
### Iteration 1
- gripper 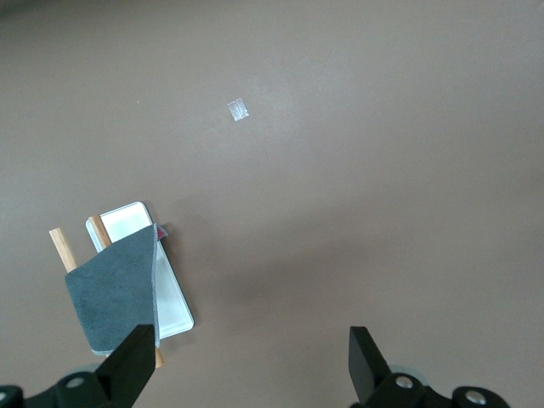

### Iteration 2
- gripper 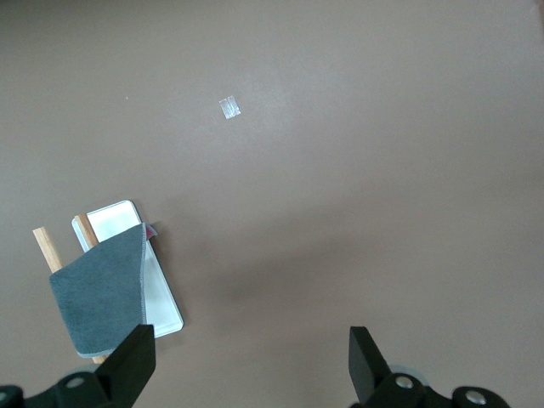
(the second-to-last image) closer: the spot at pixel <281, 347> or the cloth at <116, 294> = cloth at <116, 294>
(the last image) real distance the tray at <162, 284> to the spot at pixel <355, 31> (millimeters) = 514
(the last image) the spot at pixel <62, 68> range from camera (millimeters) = 507
